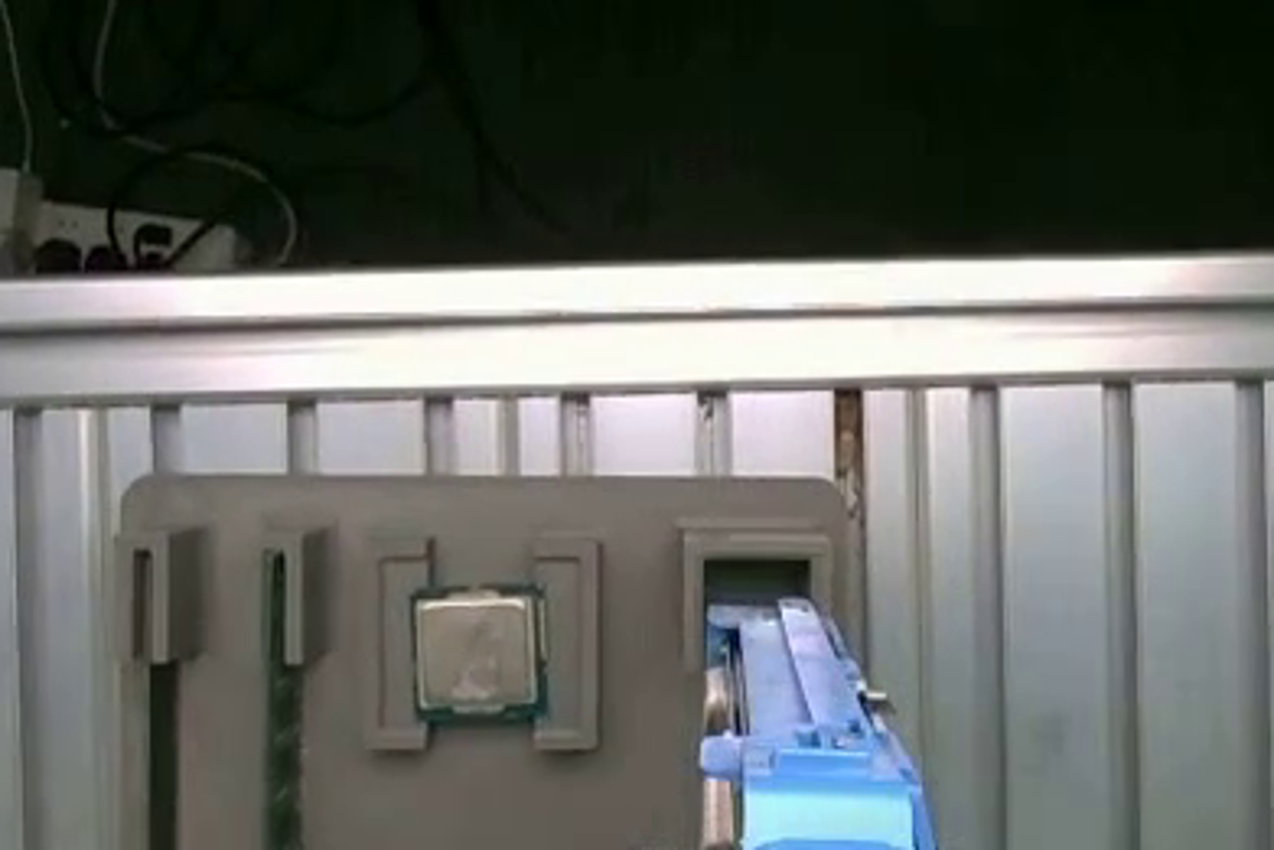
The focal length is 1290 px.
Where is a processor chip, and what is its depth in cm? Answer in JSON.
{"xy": [474, 636], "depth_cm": 35.6}
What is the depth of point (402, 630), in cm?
35.8
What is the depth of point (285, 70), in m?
1.199
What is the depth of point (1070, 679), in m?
0.381
